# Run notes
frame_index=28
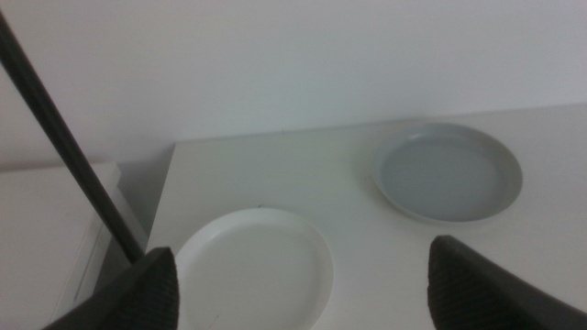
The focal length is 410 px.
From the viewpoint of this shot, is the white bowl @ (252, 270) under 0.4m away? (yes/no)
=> No.
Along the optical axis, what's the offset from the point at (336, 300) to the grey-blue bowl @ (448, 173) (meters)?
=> 0.119m.
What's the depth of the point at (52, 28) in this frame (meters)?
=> 0.542m.
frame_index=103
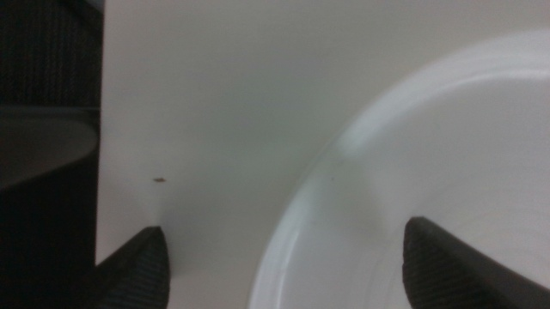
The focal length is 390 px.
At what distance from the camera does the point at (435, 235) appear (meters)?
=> 0.102m.
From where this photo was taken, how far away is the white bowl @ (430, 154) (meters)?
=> 0.136m.
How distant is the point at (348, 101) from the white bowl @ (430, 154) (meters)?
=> 0.035m.
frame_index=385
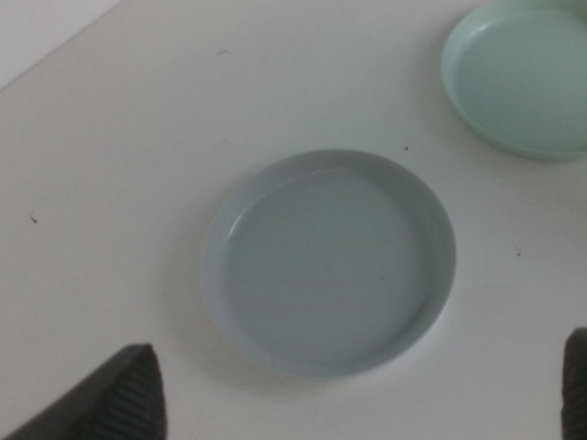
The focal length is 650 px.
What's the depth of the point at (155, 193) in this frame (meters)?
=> 0.570m.
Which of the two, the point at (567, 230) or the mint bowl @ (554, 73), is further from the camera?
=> The mint bowl @ (554, 73).
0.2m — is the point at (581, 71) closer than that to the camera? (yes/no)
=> No.
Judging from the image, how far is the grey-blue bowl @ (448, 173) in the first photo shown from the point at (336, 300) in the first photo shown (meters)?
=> 0.243m.
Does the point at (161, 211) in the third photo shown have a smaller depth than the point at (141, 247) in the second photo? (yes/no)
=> No.
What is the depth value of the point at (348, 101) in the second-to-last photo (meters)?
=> 0.131m.
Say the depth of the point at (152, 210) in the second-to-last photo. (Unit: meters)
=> 0.127m.
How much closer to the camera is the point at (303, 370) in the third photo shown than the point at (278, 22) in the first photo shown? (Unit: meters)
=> 0.110m.
